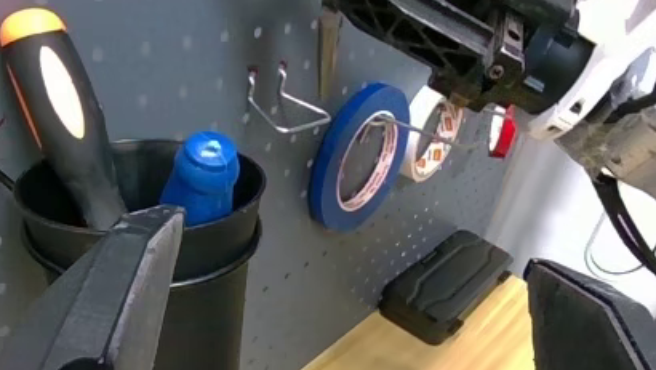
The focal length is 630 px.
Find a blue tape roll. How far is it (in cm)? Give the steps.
Pixel: (359, 156)
Opposite edges: (329, 230), (391, 86)
Size in pixels = sqrt((391 - 329)^2 + (230 - 86)^2) = 157 px
Physical size: about 11.4 cm
Distance from the camera = focal length * physical size / size in pixels = 630 * 11.4 / 157 = 45.7 cm
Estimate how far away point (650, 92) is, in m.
0.29
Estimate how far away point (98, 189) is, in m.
0.23
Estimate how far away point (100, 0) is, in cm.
25.6
